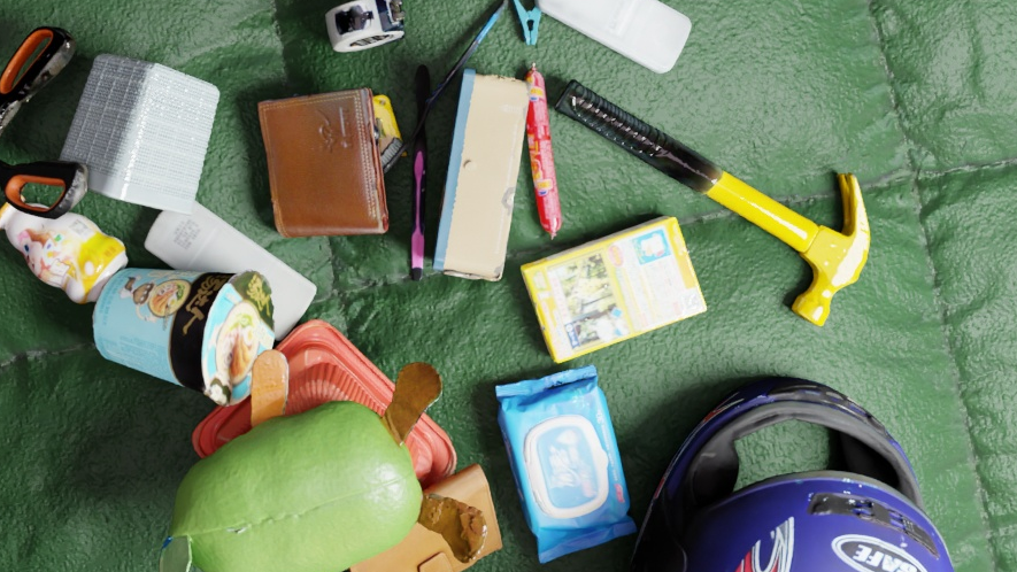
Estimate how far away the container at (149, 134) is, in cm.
86.5
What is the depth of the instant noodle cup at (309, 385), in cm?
88.4
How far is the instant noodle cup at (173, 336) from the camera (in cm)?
86.2
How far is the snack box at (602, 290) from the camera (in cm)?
91.2
